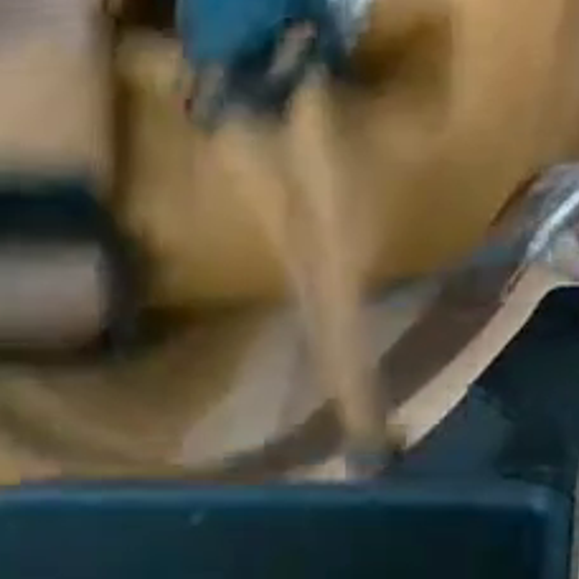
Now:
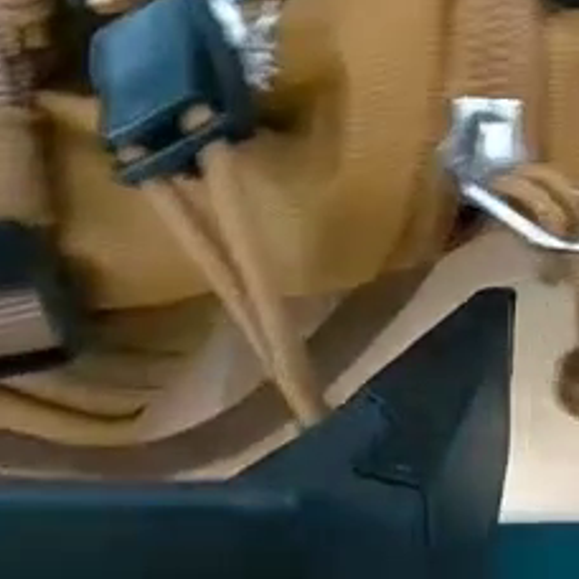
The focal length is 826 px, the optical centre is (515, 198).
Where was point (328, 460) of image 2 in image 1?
on the gripper
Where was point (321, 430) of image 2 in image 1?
on the gripper
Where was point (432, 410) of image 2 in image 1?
on the gripper
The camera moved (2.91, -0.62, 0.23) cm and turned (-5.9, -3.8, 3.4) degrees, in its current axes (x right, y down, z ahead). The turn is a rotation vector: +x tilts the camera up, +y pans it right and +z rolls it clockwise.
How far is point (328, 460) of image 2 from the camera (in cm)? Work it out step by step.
In image 1: it moves with the camera, so can't triangulate
Estimated depth ≈ 6.2 cm
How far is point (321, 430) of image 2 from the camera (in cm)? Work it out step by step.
In image 1: it moves with the camera, so can't triangulate
Estimated depth ≈ 6.8 cm
